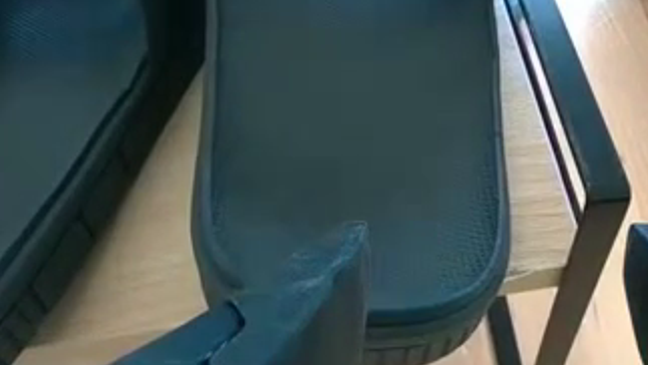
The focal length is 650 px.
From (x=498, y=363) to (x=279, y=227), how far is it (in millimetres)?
193

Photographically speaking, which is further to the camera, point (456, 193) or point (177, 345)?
point (456, 193)

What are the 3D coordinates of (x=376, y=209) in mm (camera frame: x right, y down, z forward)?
(13, 6, 155)

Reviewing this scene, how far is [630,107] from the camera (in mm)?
374

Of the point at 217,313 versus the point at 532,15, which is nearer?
the point at 217,313

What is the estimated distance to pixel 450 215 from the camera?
15.5 centimetres

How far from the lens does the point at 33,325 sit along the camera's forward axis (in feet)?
0.584

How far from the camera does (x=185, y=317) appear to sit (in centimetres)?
18.1

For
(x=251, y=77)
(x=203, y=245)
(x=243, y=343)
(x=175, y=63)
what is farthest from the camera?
(x=175, y=63)

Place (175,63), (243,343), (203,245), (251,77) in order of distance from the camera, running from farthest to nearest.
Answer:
(175,63)
(251,77)
(203,245)
(243,343)

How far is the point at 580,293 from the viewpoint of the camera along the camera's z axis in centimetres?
17.5

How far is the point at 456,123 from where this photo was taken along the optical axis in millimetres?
171

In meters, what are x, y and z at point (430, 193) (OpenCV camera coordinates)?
(0.026, 0.003, 0.158)

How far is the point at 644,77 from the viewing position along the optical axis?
1.265ft

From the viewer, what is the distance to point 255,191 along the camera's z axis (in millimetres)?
155

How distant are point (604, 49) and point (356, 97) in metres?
0.300

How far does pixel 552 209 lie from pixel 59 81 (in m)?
0.152

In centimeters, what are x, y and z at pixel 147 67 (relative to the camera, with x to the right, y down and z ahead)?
(-5.3, -3.6, 21.0)

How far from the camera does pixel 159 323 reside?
0.595ft

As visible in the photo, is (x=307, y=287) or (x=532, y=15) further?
(x=532, y=15)

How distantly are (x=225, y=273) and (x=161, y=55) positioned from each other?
0.099 meters

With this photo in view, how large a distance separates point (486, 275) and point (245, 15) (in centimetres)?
10.1

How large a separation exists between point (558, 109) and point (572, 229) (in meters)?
0.035
